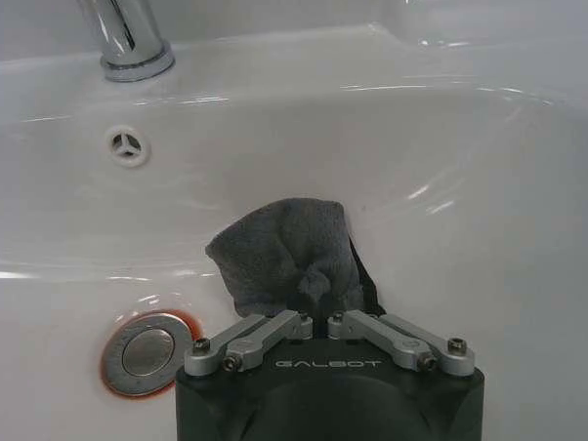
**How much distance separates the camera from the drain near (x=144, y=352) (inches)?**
about 9.7 in

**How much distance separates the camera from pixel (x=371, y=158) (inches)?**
about 9.1 in

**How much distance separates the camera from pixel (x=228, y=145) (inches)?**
about 9.2 in

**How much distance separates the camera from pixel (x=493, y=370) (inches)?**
about 8.7 in

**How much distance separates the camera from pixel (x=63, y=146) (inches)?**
about 9.4 in

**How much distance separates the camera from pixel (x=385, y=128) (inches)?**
about 8.7 in

